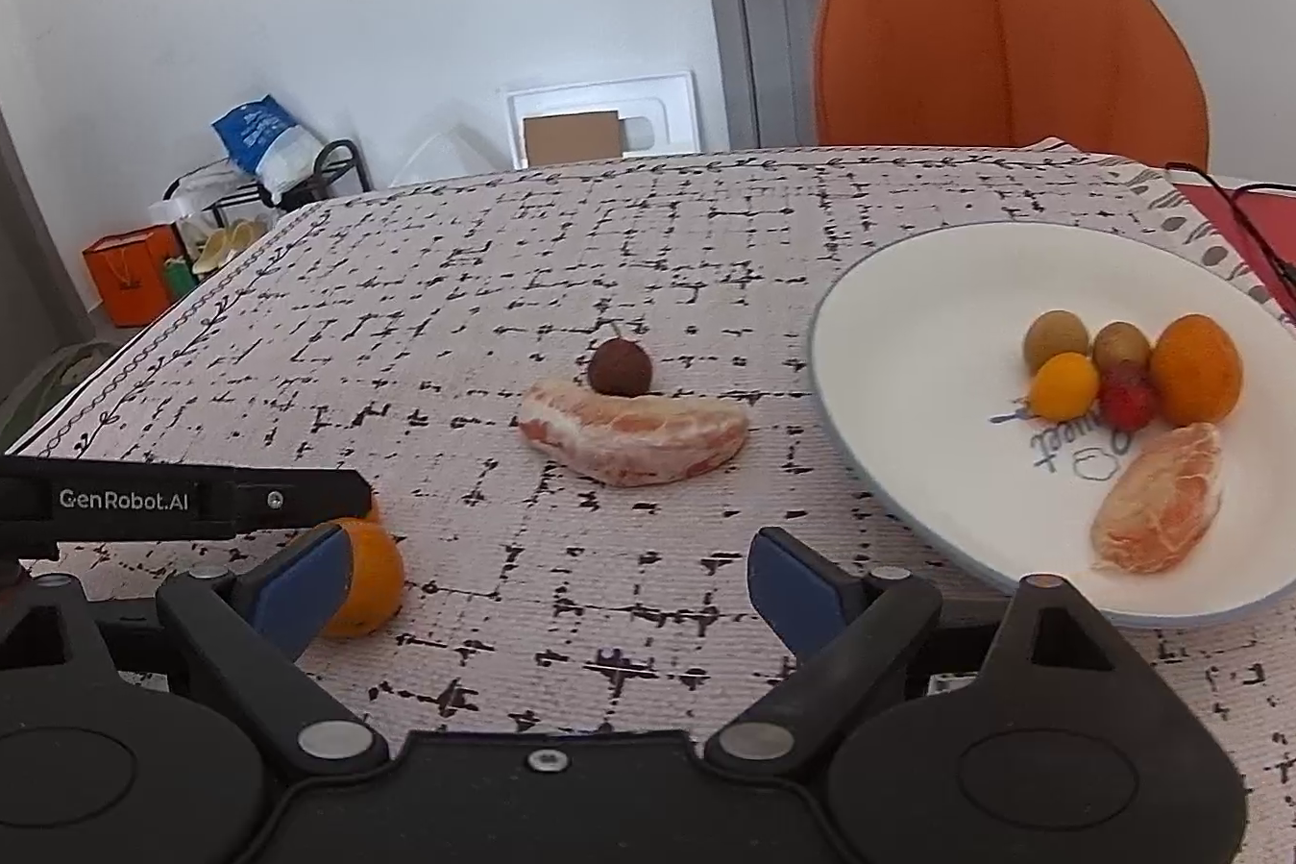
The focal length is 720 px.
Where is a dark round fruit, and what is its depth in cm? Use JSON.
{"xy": [621, 366], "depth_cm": 27.4}
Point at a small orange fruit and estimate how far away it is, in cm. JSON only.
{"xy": [375, 592], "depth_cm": 20.0}
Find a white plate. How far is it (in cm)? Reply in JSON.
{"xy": [919, 332], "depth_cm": 25.0}
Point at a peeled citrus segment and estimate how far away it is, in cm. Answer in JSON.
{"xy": [1133, 540], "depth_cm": 14.8}
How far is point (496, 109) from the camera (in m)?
1.77
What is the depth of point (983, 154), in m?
0.42
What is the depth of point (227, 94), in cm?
191.6
